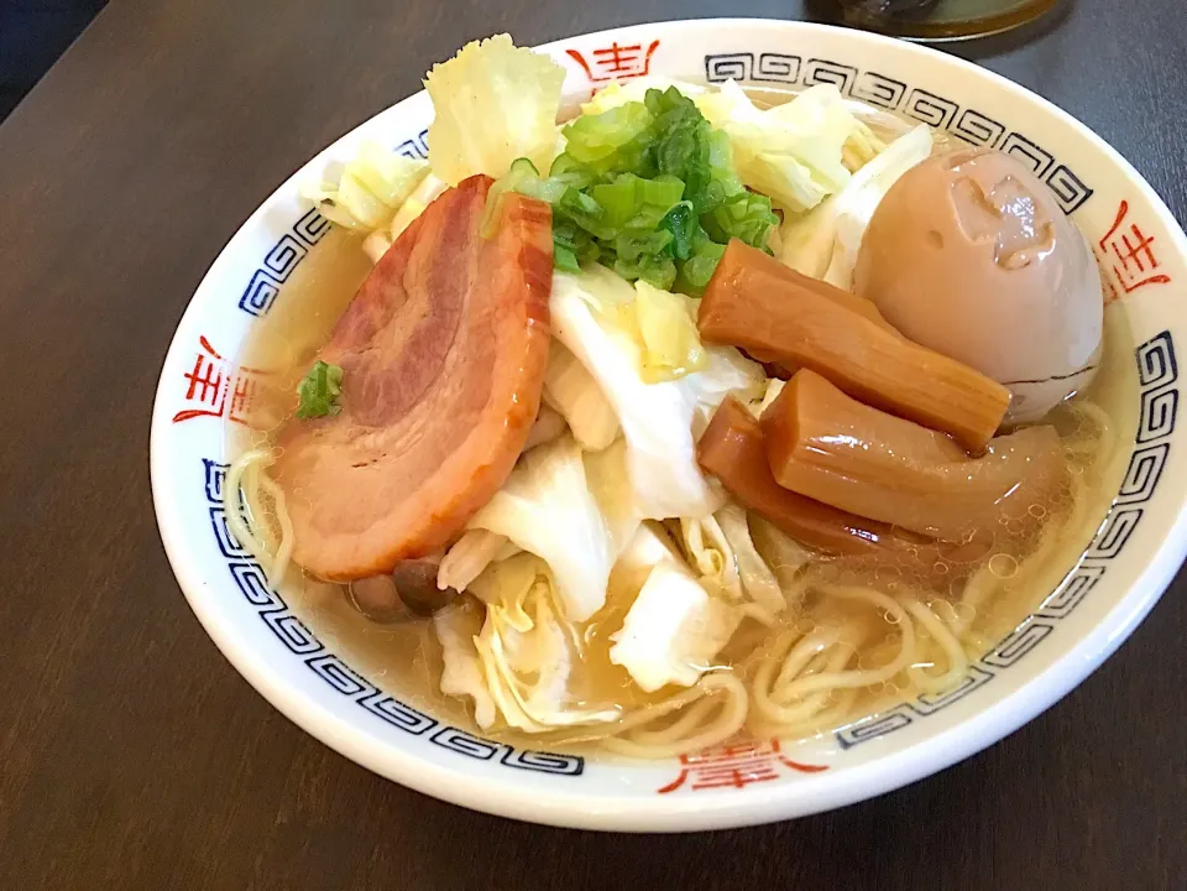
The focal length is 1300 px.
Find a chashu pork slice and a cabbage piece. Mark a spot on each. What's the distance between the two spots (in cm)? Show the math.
Chashu pork slice: pixel (424, 387), depth ≈ 25.7 cm
Cabbage piece: pixel (639, 397), depth ≈ 23.8 cm
Gap in the image plane ≈ 4.2 cm
Depth gap = 25.7 - 23.8 = 1.9 cm
Straight-line distance = √(gap in the image plane² + depth gap²) = √(4.2² + 1.9²) = 4.6 cm
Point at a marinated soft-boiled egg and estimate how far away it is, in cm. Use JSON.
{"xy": [987, 275], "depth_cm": 23.4}
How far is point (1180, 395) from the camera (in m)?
0.240
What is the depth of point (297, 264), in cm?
30.6
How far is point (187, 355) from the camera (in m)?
0.275
